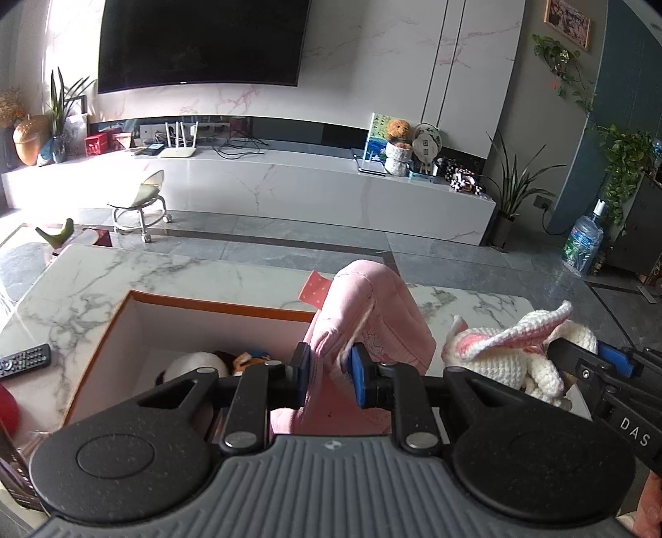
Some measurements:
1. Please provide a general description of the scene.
The photo shows a living room with a marble-patterned table in the foreground, on which there are an open box and soft pink and white items. A black gripper extends into view from the bottom edge. Behind the table, a long low cabinet runs along the wall, with potted plants and various small objects around it.
2. What's the range from the camera to the surface at (411, 166)? Give it in centimetres.
approximately 157.8 cm
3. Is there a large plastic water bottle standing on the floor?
Yes, there is.
4. Checking: how far is the orange-rimmed white box at (215, 306) from my camera right now? Give it in centimetres.
approximately 35.4 cm
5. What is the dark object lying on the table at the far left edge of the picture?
It is a black remote control.
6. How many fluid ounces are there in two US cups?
There are 16 US fluid ounces in two US cups.
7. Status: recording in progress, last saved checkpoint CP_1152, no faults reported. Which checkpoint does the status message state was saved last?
CP_1152
